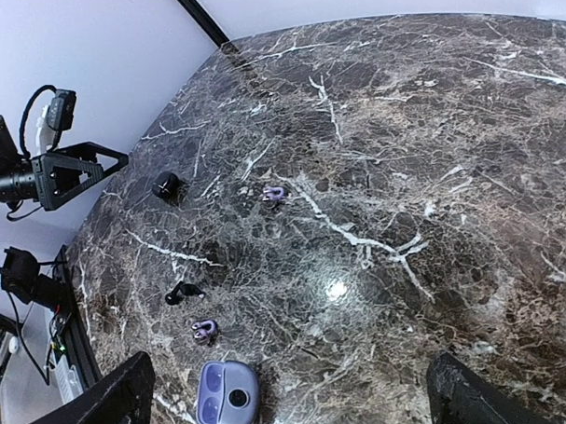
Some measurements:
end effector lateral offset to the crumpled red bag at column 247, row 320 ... Not in view.
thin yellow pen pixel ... Not in view.
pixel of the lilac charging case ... column 227, row 398
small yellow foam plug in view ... NO.
